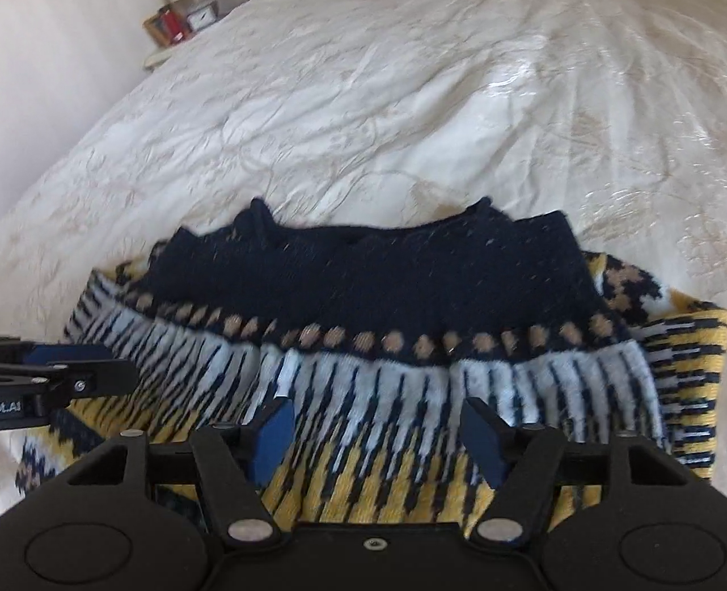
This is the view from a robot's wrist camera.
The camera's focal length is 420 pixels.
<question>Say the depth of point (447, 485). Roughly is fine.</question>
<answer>16 cm</answer>
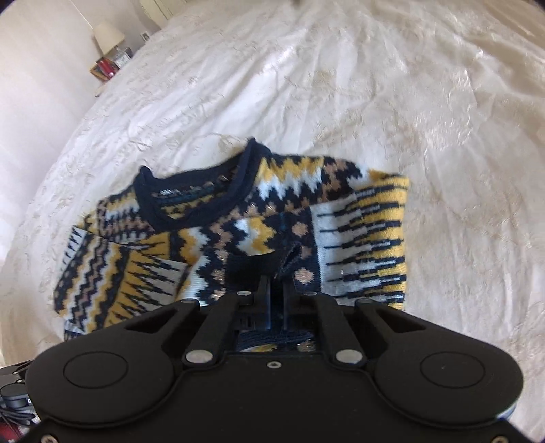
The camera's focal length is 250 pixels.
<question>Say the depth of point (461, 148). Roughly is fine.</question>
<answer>16 cm</answer>
